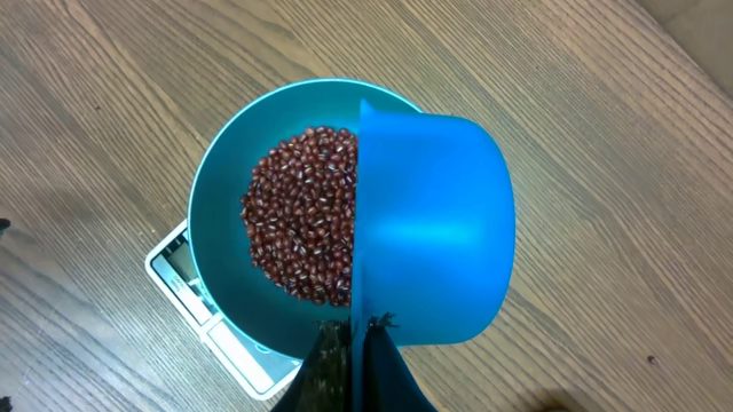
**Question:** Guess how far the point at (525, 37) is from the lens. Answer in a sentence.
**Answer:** The point at (525, 37) appears at a camera distance of 32.7 centimeters.

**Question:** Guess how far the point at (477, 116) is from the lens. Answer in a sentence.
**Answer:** The point at (477, 116) appears at a camera distance of 32.3 centimeters.

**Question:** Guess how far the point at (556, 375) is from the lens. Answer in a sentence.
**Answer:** The point at (556, 375) appears at a camera distance of 31.3 centimeters.

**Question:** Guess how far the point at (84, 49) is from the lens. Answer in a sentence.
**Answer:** The point at (84, 49) appears at a camera distance of 32.2 centimeters.

